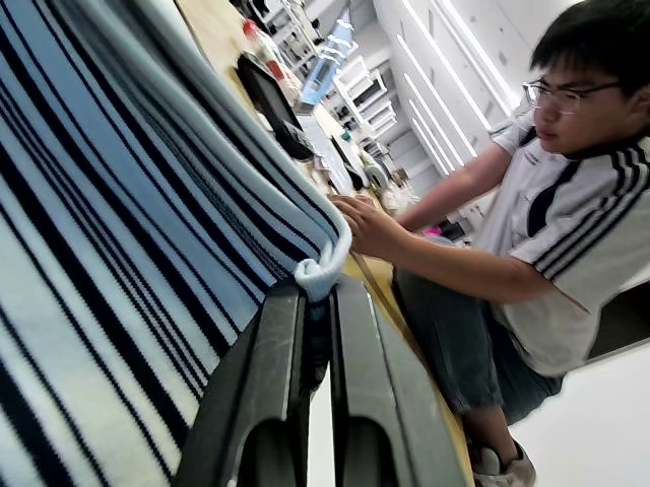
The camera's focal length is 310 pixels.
Can you estimate how far the spot at pixel x=424, y=311 is from the spot at pixel x=42, y=301 (centimetres)? Number only.
=> 61.5
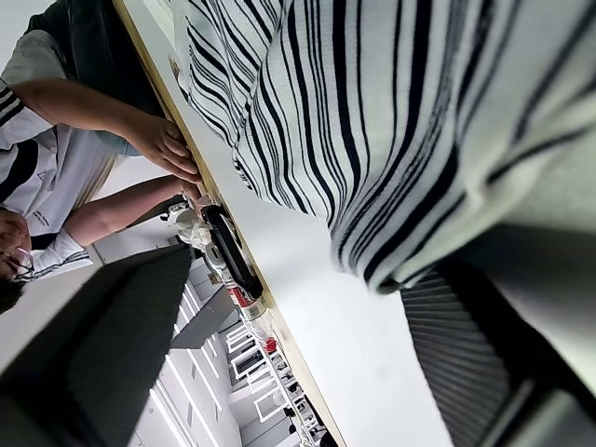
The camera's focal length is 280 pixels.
Can you estimate how far the spot at pixel x=29, y=111 is from the spot at pixel x=65, y=142 (centimetres)? Number only.
=> 18.0
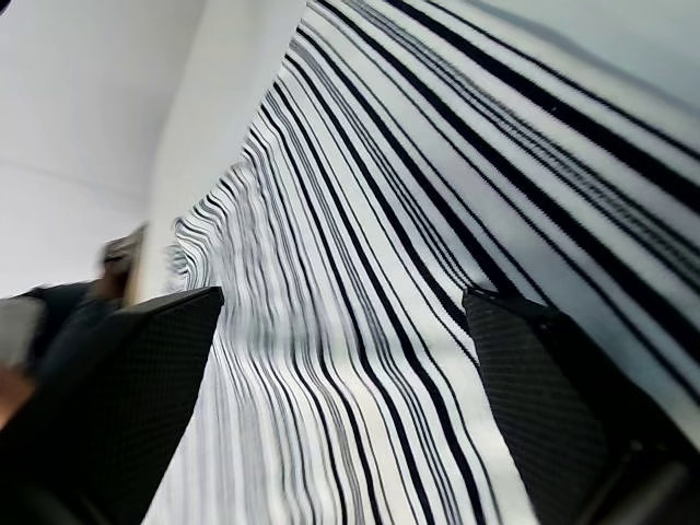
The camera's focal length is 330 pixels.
Can you estimate how far the spot at pixel x=394, y=267 is from the spot at pixel x=290, y=396 (centimetres)? Number only.
=> 10.7
